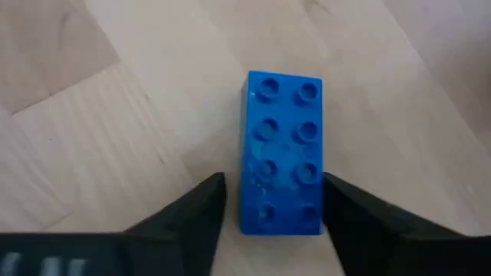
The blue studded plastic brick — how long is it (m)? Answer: 0.059
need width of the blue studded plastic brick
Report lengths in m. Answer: 0.031
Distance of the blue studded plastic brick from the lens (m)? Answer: 0.090
